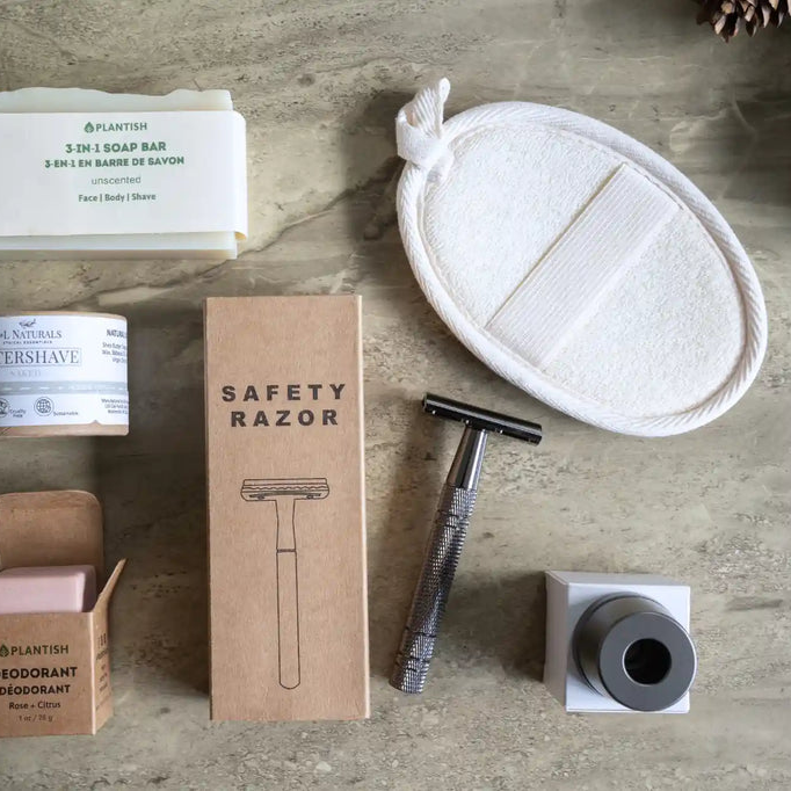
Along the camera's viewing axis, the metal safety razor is 33 centimetres out.
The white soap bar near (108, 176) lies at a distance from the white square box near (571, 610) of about 22 centimetres.
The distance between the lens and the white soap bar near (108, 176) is 33 centimetres.
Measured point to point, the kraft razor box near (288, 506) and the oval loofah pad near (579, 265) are 13 centimetres apart.
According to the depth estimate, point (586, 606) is 33 centimetres from the camera.
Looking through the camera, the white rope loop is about 34 centimetres away.
